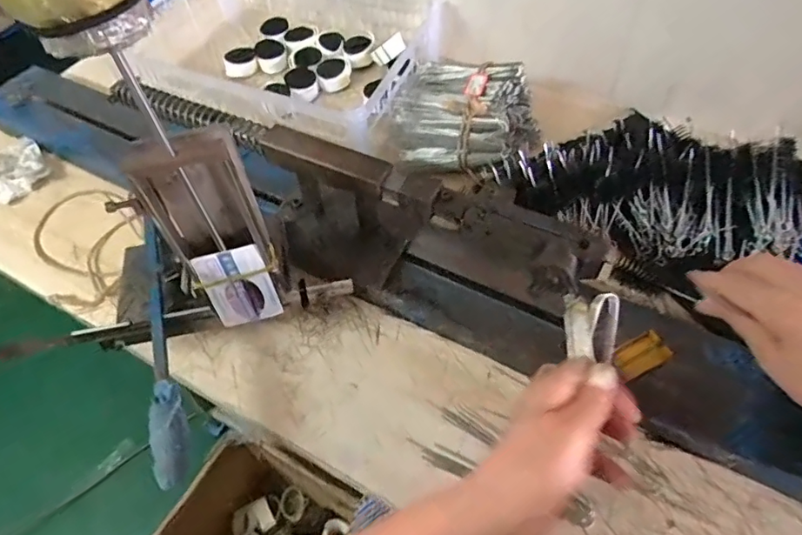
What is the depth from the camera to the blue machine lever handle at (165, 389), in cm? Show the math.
Edges: (155, 225), (160, 489)
Real size across the line of sight ≈ 24.1 cm
Size in the image = √((160 - 155)² + (489 - 225)²) = 264 px
Focal length ≈ 510 px
Depth = focal length × real size / size in the image = 510 × 24.1 / 264 = 46.6 cm
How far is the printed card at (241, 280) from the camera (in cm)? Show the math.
Edges: (222, 251), (250, 322)
Real size across the line of sight ≈ 6.6 cm
Size in the image = √((250 - 222)² + (322 - 251)²) = 76 px
Depth = focal length × real size / size in the image = 510 × 6.6 / 76 = 44.3 cm
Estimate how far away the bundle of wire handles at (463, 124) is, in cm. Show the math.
Edges: (386, 120), (535, 120)
Real size across the line of sight ≈ 19.7 cm
Size in the image = 535 - 386 = 149 px
Depth = focal length × real size / size in the image = 510 × 19.7 / 149 = 67.4 cm
